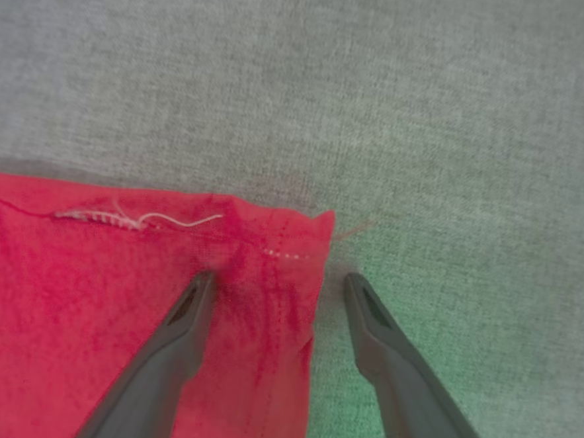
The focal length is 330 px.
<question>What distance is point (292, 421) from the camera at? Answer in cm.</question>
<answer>Roughly 9.8 centimeters from the viewpoint.</answer>
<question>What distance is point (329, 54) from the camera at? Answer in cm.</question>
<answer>Roughly 11.0 centimeters from the viewpoint.</answer>
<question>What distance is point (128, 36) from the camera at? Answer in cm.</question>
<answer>Roughly 10.3 centimeters from the viewpoint.</answer>
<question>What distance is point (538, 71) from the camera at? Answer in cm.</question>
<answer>Roughly 12.0 centimeters from the viewpoint.</answer>
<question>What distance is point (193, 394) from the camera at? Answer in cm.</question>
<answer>Roughly 9.4 centimeters from the viewpoint.</answer>
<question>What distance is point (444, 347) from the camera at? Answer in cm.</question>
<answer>Roughly 11.1 centimeters from the viewpoint.</answer>
